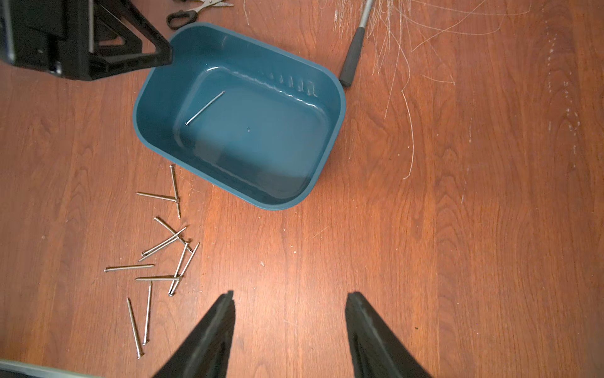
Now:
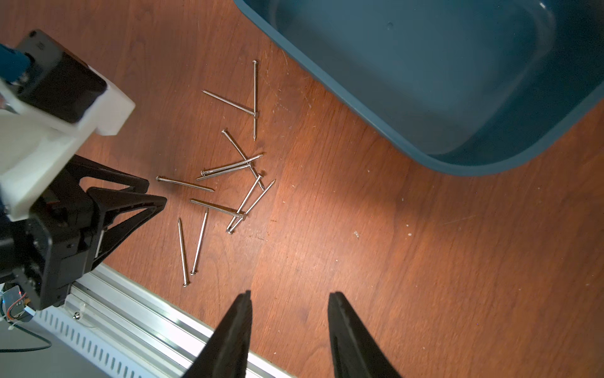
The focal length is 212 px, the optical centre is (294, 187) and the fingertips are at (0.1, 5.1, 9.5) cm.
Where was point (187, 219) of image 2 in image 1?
[135, 296]
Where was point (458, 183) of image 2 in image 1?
[312, 209]
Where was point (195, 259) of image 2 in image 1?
[146, 329]
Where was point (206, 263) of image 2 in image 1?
[156, 329]
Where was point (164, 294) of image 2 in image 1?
[120, 375]
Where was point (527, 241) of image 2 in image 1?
[358, 233]
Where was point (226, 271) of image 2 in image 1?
[174, 329]
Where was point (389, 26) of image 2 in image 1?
[248, 129]
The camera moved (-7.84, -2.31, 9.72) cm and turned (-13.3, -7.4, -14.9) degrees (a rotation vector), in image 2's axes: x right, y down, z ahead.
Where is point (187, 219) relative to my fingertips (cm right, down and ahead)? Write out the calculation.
Match in image 1: (135, 296)
Lens distortion: small, but non-square pixels can throw off triangulation
Estimated depth ~ 24.3 cm
Right of the camera ~ -12.2 cm
Down from the camera ~ 3.4 cm
Offset = (right, down, depth) - fingertips = (-12.2, 3.4, 24.3) - (0.1, 5.1, 9.5) = (-12.3, -1.7, 14.8) cm
Is that point where the fingertips would close? no
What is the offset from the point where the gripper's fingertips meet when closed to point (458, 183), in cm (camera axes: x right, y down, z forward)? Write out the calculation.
Match in image 1: (312, 209)
Lens distortion: small
Corrected for the turn = (312, 209) rotated by (13.3, 7.4, 14.9) degrees = (340, 168)
Shift in x = 340 - 458 = -118 px
Pixels from centre = 340 - 294 = 46 px
Depth = (focal length * move right - pixels from centre * move ahead) / shift = (212 * (-7.84) - 46 * 9.72) / (-118) = (-1662.08 - 447.12) / (-118) = -2109.2 / (-118) = 17.9 cm
Right of the camera = (x - centre x) * depth / focal length = (458 - 294) * 17.9 / 212 = 13.8 cm
Down from the camera = (y - centre y) * depth / focal length = (183 - 187) * 17.9 / 212 = -0.3 cm
Offset = (right, down, depth) - fingertips = (13.8, -0.3, 17.9) - (0.1, 5.1, 9.5) = (13.7, -5.4, 8.4) cm
Is that point where the fingertips would close? no
